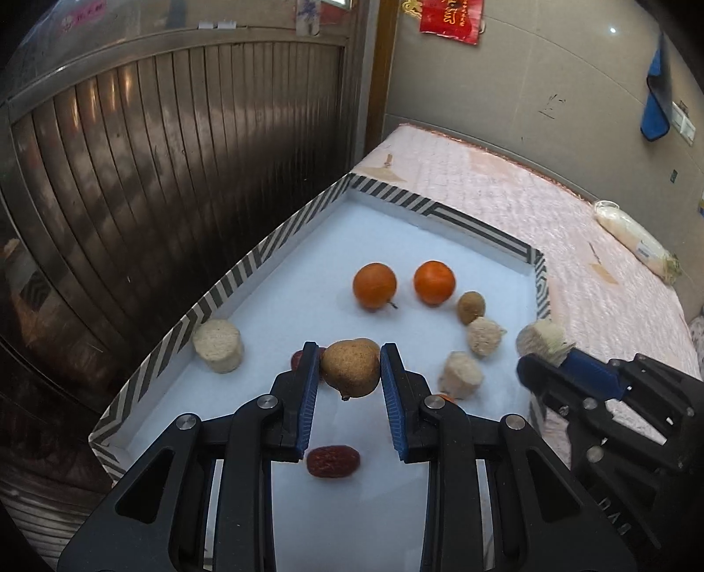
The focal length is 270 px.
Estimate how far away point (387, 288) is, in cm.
18.5
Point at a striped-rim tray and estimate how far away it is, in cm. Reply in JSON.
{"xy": [247, 268], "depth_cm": 18.3}
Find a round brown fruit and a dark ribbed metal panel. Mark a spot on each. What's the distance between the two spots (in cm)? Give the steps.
Round brown fruit: pixel (350, 367), depth ≈ 10.9 cm
Dark ribbed metal panel: pixel (154, 176), depth ≈ 20.9 cm
Difference across the image ≈ 24.8 cm
Depth difference = 20.9 - 10.9 = 10.0 cm
Total distance = sqrt(difference across the image^2 + depth difference^2) = sqrt(24.8^2 + 10.0^2) = 26.7 cm
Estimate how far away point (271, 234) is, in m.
0.19
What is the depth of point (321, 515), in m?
0.11
